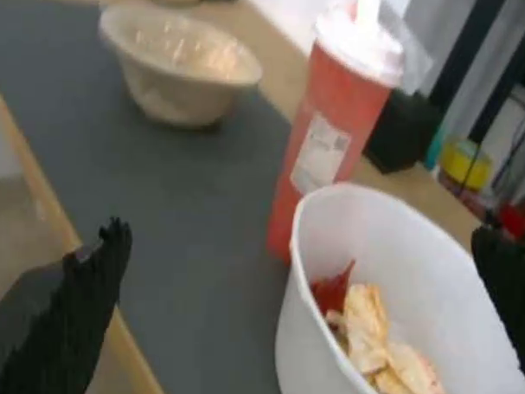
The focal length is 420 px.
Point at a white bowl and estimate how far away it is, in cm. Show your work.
Location: (164, 40)
Opposite edges: (155, 120), (190, 18)
Size in pixels = √((190 - 155)² + (120 - 18)²) = 108 px
Real size ≈ 14.2 cm
Depth = focal length × real size / size in pixels = 420 × 14.2 / 108 = 55.2 cm
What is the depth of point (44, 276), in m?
0.093
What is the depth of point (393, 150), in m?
0.698
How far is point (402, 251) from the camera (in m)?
0.439
